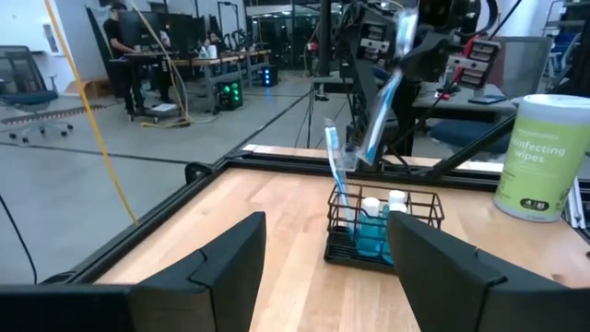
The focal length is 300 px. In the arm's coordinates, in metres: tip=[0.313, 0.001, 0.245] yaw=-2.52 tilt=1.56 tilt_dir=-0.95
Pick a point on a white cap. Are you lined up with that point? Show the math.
White cap: at (370, 206)
Going straight down, the gripper lands: below the picture
Offset right in the picture ≈ 0.088 m
Offset up in the picture ≈ 0.268 m
Picture right, in the arm's axes = (cos(yaw), sin(yaw)) = (cos(-2.52), sin(-2.52)) = (-0.813, -0.582)
Picture up, in the arm's axes = (-sin(yaw), cos(yaw)) = (0.582, -0.813)
Move = offset right × picture right + offset up × picture up = 0.088 × (-0.813, -0.582) + 0.268 × (0.582, -0.813) = (0.084, -0.269) m
Goal = tip + move = (0.313, 0.001) + (0.084, -0.269) = (0.397, -0.268) m
Distance to move = √(0.084² + (-0.269)²) = 0.282 m
Lined up (within 0.02 m)? 0.282 ≥ 0.02, so no
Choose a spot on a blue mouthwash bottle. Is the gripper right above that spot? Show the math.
Blue mouthwash bottle: at (370, 231)
Going straight down, the gripper lands: below the picture
Offset right in the picture ≈ 0.090 m
Offset up in the picture ≈ 0.263 m
Picture right, in the arm's axes = (cos(yaw), sin(yaw)) = (cos(-2.52), sin(-2.52)) = (-0.813, -0.582)
Picture up, in the arm's axes = (-sin(yaw), cos(yaw)) = (0.582, -0.813)
Move = offset right × picture right + offset up × picture up = 0.090 × (-0.813, -0.582) + 0.263 × (0.582, -0.813) = (0.080, -0.266) m
Goal = tip + move = (0.313, 0.001) + (0.080, -0.266) = (0.393, -0.265) m
Distance to move = √(0.080² + (-0.266)²) = 0.278 m
Lined up (within 0.02 m)? 0.278 ≥ 0.02, so no
